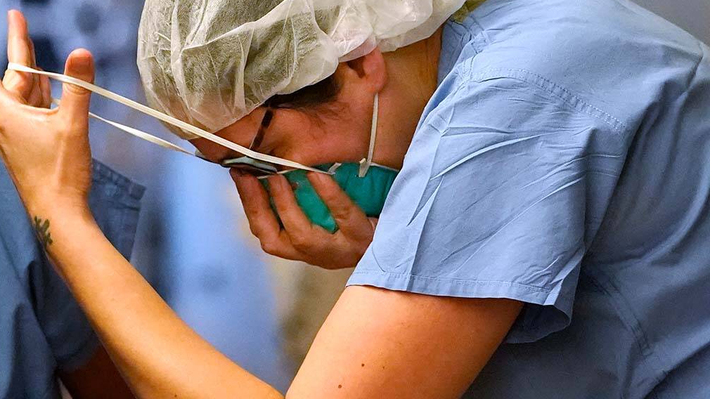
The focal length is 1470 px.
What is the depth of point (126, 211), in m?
1.332
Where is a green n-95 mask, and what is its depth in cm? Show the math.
Position in the image: (346, 176)
Opposite edges: (223, 165), (392, 182)
Span in the image = √((392 − 223)² + (182 − 165)²) = 170 px
Actual span ≈ 13.4 cm
Distance from the camera = focal length × actual span ÷ span in the image = 1470 × 13.4 ÷ 170 = 115.9 cm
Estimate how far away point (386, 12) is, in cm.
108.5
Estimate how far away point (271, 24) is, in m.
1.071
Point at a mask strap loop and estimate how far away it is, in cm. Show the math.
Position in the image: (159, 118)
Opposite edges: (10, 64), (318, 171)
Span in the image = √((318 − 10)² + (171 − 64)²) = 326 px
Actual span ≈ 25.3 cm
Distance from the camera = focal length × actual span ÷ span in the image = 1470 × 25.3 ÷ 326 = 114.1 cm
